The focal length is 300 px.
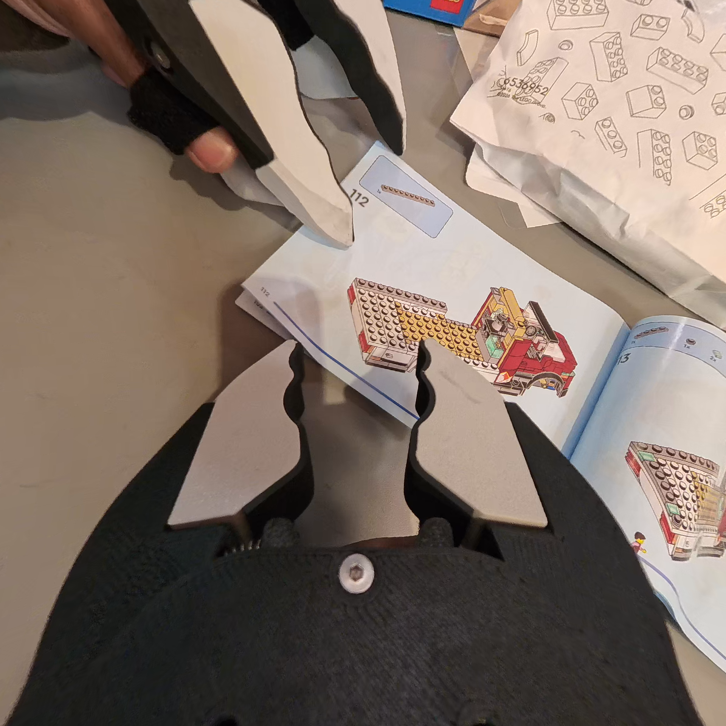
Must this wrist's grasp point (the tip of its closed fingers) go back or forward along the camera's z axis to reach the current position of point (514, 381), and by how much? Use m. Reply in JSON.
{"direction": "forward", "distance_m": 0.020}

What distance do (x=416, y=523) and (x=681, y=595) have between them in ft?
0.443

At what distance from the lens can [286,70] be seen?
106 millimetres

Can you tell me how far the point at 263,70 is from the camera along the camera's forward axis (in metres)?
0.101

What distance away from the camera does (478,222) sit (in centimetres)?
18.3

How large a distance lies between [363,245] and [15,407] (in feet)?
0.576

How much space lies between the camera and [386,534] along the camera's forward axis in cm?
14.7

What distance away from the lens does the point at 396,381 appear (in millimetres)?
158

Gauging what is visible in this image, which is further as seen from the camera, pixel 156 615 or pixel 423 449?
pixel 423 449

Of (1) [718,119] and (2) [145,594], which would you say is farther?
(1) [718,119]

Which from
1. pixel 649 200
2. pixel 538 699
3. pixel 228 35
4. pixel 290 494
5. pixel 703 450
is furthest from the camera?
pixel 649 200

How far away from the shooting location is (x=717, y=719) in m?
0.158

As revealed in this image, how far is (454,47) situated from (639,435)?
0.263m

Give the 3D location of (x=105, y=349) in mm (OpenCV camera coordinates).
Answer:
(-119, -6, 140)

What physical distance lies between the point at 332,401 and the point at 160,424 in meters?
0.079

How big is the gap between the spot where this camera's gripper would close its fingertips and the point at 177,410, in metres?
0.090

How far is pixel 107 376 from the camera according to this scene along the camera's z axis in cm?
13.9

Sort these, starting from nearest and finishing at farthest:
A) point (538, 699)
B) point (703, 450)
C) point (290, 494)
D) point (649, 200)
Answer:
1. point (538, 699)
2. point (290, 494)
3. point (703, 450)
4. point (649, 200)

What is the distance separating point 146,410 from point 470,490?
0.142 metres

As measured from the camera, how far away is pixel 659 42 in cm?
15.9

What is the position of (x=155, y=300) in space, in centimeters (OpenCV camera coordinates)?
(-10.1, -3.0, 14.8)

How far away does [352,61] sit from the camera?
13.8cm

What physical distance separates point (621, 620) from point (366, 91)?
20.3 centimetres

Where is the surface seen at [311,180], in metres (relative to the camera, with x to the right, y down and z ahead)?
(-0.021, -0.074, 0.124)

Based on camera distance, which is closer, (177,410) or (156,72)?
(156,72)

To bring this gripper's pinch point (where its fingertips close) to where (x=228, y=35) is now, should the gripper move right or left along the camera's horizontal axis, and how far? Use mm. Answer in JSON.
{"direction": "left", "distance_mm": 39}

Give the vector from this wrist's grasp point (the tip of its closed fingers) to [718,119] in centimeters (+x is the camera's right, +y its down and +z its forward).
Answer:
(18.2, -11.6, 1.1)
